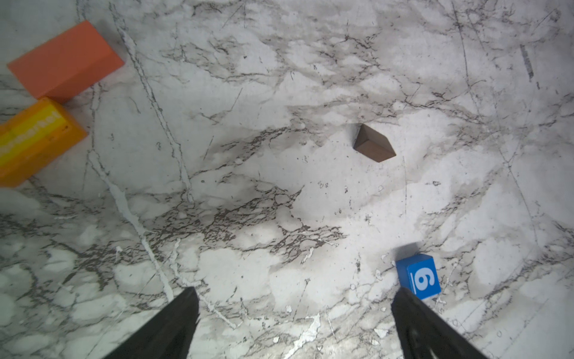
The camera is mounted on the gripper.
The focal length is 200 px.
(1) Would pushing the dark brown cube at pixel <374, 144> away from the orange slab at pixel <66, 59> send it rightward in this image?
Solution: Yes
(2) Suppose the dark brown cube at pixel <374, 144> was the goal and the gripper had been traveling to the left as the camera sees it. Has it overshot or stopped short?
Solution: Overshot
